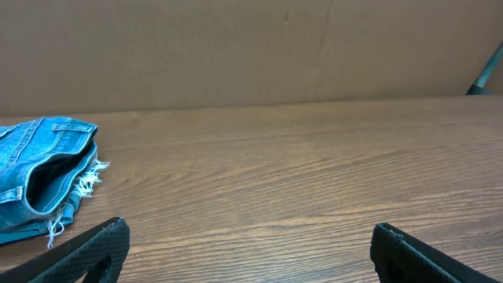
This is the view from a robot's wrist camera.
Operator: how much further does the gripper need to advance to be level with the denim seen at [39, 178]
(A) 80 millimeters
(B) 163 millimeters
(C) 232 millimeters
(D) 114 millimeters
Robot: (B)
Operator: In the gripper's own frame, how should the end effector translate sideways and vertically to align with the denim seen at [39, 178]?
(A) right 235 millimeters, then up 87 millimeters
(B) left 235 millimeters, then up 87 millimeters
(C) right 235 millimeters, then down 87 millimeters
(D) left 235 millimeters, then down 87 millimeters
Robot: (D)
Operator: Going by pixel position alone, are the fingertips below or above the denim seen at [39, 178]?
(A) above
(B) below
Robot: (B)
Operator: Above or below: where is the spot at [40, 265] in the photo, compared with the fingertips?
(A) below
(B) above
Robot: (A)
